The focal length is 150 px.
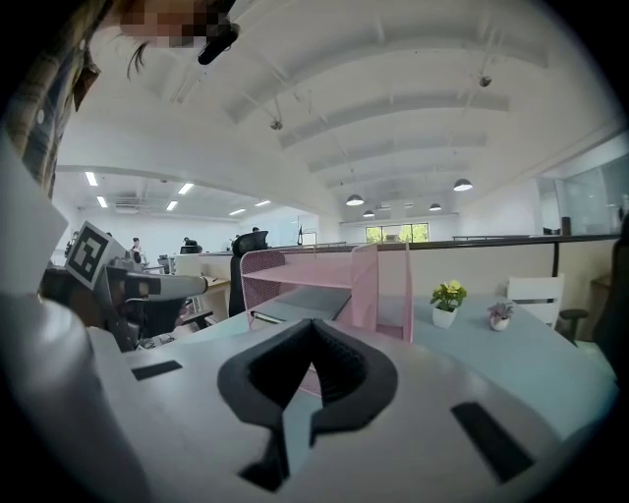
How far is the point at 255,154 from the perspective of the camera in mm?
2794

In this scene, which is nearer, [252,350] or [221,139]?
[252,350]

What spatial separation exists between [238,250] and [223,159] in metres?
2.457

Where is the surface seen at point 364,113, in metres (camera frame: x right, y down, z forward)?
(0.959, -2.676, 2.261)

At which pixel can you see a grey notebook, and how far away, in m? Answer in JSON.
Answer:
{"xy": [301, 304], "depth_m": 0.297}

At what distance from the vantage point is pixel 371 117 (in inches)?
90.15

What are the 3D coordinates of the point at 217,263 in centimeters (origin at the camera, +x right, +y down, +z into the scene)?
(-102.5, 15.6, 139.9)

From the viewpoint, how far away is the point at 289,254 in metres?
0.937

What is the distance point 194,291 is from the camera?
0.158 meters

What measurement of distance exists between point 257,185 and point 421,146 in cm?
403.4

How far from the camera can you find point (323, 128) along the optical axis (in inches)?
105.28

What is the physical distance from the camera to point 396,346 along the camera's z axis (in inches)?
2.49

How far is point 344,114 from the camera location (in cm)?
237.5

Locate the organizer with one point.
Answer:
[378,285]

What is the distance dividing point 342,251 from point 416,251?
0.363m

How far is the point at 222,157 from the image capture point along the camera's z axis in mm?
2270

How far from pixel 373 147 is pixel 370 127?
27.19 inches

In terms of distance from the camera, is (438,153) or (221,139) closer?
(221,139)

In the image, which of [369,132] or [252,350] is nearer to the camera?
[252,350]
